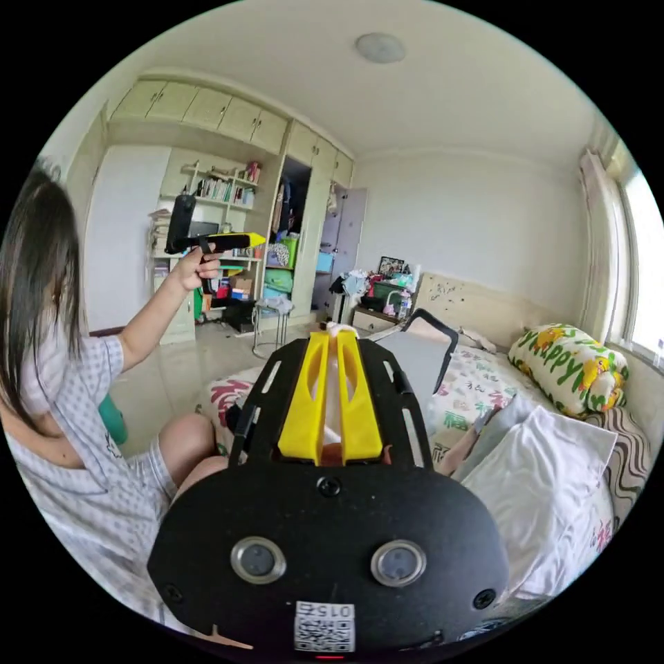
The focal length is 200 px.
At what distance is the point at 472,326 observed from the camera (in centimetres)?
182.0

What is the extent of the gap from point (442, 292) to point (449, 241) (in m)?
0.64

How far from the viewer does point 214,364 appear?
1441mm

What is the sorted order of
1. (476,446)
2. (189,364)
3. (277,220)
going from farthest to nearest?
(277,220)
(189,364)
(476,446)

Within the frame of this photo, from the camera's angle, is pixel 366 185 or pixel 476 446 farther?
pixel 366 185

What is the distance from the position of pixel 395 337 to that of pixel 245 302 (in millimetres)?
1609

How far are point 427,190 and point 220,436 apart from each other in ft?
9.99

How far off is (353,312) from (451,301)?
1.15 m

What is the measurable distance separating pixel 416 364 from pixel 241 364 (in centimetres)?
135.7

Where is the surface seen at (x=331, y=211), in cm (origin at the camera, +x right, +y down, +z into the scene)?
(-3.2, -195.4, 270.2)

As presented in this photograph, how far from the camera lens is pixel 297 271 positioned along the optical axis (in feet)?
8.00

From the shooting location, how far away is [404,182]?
2.10m

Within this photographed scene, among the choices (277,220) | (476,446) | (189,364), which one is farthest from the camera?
(277,220)

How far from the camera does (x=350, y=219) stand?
268.5 centimetres

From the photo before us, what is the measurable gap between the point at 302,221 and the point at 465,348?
2.32 m

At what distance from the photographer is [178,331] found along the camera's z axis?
1.58 meters

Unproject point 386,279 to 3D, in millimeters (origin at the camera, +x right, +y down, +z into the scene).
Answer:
(650, -710, 2279)

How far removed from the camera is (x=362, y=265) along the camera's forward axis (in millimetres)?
2701

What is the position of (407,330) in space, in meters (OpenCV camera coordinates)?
(0.655, -0.056, 1.659)

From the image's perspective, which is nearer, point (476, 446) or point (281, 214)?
point (476, 446)

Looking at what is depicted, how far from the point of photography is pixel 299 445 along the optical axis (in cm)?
6.1

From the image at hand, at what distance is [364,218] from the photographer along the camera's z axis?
2551mm

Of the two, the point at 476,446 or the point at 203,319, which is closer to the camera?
the point at 476,446
